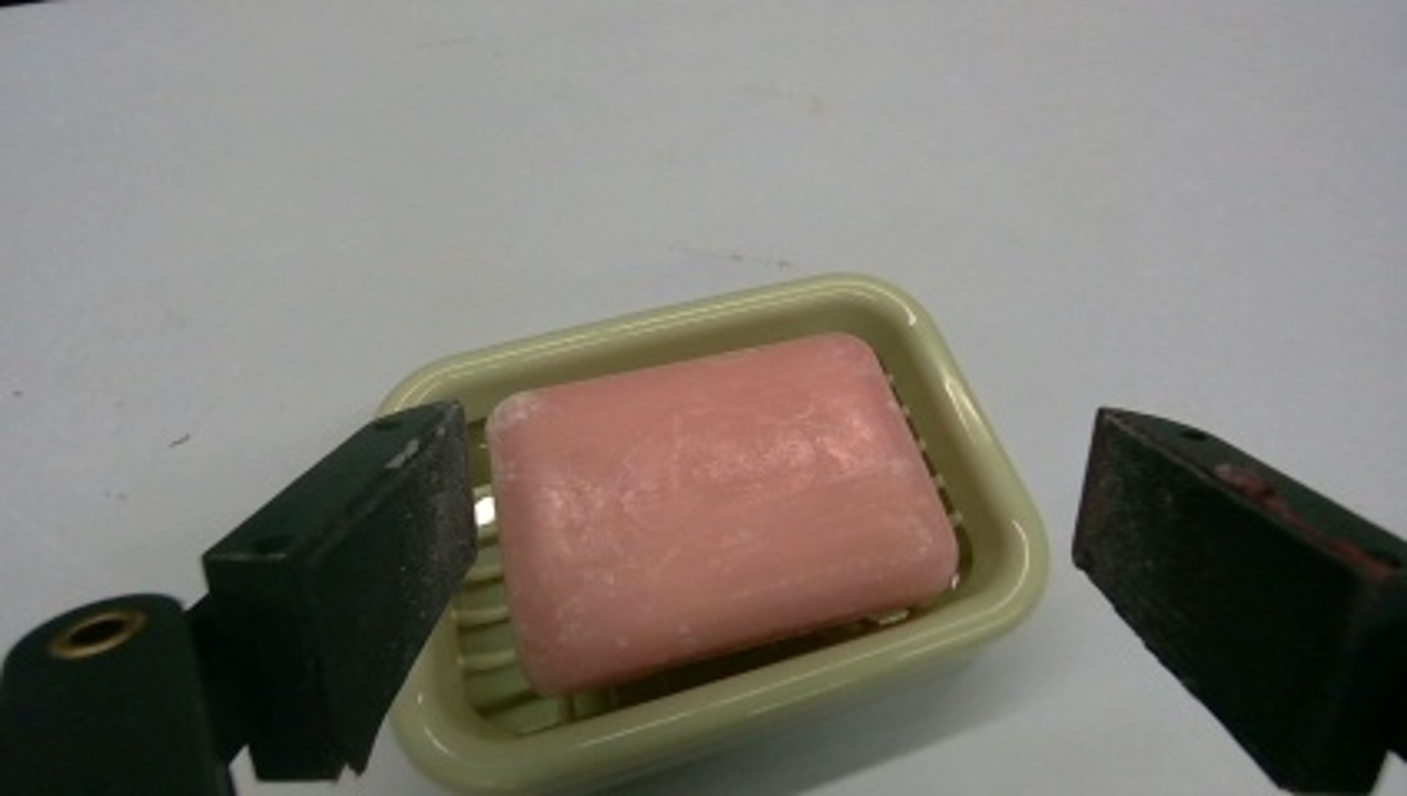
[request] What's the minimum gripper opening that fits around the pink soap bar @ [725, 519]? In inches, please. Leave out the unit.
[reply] 2.0
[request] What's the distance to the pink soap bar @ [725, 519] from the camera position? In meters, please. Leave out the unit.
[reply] 0.121
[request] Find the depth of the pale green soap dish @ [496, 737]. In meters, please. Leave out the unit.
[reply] 0.116
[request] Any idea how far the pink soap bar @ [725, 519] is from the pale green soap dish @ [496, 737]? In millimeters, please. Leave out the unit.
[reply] 51
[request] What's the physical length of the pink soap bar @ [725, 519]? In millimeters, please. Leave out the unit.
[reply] 74
